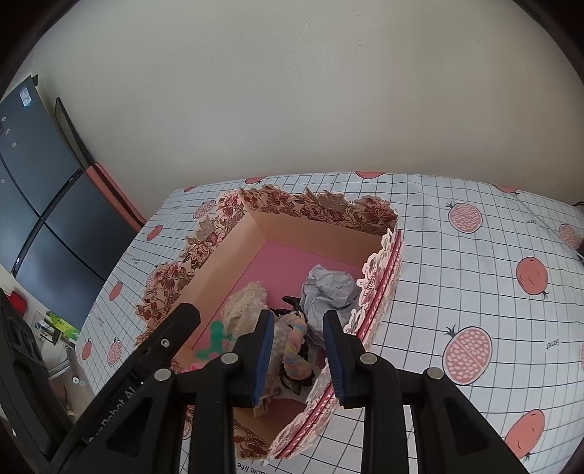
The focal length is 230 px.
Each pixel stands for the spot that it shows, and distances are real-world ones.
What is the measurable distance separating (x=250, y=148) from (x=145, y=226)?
45.9 centimetres

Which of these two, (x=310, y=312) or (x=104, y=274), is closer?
(x=310, y=312)

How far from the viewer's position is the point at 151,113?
0.545 m

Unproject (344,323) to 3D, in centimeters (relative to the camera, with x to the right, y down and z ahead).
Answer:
(4.6, 6.3, 20.4)

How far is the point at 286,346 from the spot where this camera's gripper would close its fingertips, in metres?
0.046

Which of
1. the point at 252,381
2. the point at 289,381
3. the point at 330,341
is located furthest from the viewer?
the point at 289,381

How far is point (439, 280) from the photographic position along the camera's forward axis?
24.3cm

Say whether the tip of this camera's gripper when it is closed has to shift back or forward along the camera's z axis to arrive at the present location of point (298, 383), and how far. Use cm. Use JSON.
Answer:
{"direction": "forward", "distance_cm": 5.1}

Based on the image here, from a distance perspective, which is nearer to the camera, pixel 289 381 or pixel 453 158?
pixel 289 381

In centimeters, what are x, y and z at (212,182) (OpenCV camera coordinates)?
(-30.6, -27.5, 74.8)

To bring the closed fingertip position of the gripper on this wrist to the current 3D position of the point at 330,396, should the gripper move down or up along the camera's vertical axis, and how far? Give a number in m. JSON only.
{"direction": "down", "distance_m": 0.067}

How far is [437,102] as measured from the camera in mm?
279

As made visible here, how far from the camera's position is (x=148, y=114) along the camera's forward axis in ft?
1.803

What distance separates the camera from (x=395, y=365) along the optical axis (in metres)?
0.205

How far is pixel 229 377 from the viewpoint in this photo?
0.220ft

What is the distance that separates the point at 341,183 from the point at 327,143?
0.126 metres

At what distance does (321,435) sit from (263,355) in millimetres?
185

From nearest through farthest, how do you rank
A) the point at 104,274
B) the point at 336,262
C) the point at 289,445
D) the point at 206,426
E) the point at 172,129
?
the point at 206,426
the point at 289,445
the point at 336,262
the point at 172,129
the point at 104,274

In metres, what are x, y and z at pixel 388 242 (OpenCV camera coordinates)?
(0.076, -0.012, 0.174)

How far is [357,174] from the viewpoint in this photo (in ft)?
1.379

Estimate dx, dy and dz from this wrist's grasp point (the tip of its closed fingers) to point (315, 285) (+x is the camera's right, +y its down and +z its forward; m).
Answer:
(0.020, -0.006, 0.111)

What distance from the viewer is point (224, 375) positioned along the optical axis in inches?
2.58

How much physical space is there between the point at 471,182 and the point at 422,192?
0.116 meters

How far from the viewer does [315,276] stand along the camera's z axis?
23.1 centimetres

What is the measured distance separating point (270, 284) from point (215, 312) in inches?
3.85

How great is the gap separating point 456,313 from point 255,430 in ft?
0.817

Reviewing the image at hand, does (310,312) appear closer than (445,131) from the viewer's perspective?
Yes
